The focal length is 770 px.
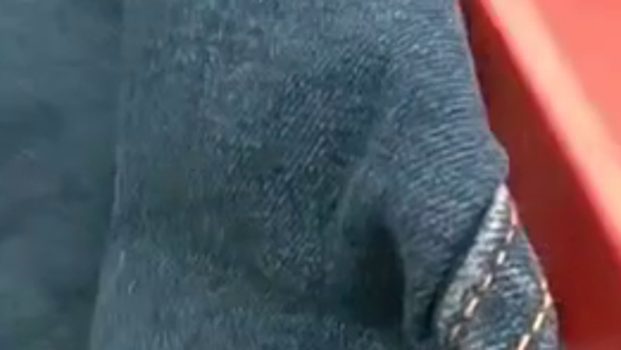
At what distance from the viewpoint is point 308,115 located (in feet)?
0.396

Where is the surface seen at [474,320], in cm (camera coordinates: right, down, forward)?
(1.9, 1.7, 8.6)

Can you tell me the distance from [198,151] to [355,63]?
0.031 meters

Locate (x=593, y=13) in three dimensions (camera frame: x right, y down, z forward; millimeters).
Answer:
(216, -124, 580)

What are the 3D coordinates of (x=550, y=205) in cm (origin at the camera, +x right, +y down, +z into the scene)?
(9.4, 1.2, 29.4)

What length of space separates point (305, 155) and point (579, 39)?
1.621 ft

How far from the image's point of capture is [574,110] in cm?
27.8

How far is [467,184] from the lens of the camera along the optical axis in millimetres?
97

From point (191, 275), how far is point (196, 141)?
2.2 cm

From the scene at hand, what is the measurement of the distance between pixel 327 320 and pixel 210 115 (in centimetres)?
3.9

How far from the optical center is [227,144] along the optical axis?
128 mm

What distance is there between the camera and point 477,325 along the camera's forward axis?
8.6 cm

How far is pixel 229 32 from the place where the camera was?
13.0 cm

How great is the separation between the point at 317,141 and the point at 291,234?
0.050 ft

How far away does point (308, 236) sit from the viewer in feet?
0.398

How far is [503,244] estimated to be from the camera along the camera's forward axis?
91mm

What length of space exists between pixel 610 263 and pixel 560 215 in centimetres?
3.1

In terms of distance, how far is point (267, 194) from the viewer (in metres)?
0.125
